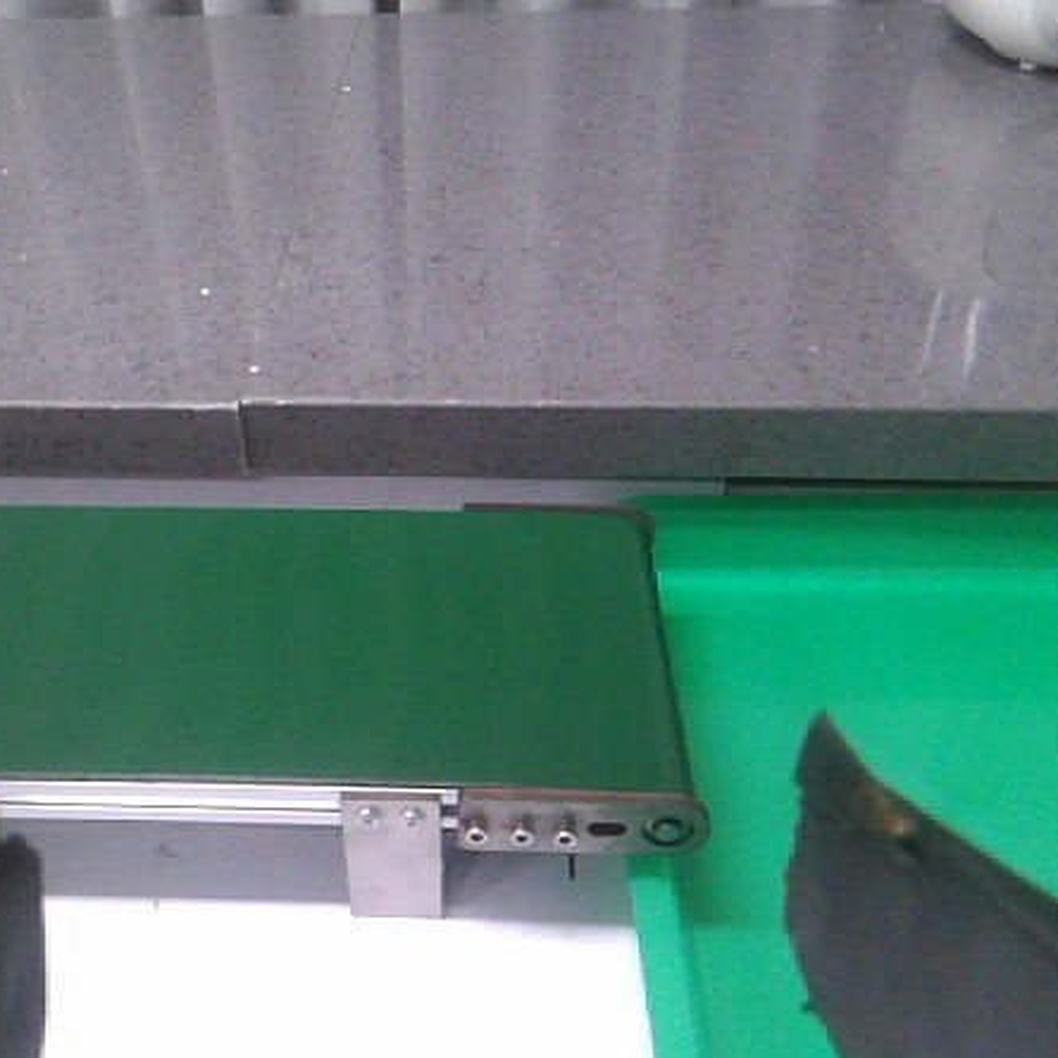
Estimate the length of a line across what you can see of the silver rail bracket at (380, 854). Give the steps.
Actual size ≈ 3.3 cm
Opposite edges: (346, 854), (442, 854)
Apparent size = 442 - 346 = 96 px
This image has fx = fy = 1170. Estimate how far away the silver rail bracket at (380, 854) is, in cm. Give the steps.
Depth = focal length × actual size / apparent size = 1170 × 3.3 / 96 = 40.2 cm
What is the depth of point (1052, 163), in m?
0.707
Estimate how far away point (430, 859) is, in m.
0.404
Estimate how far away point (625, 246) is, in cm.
64.2
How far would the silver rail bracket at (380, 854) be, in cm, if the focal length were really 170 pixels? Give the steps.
Depth = focal length × actual size / apparent size = 170 × 3.3 / 96 = 5.8 cm
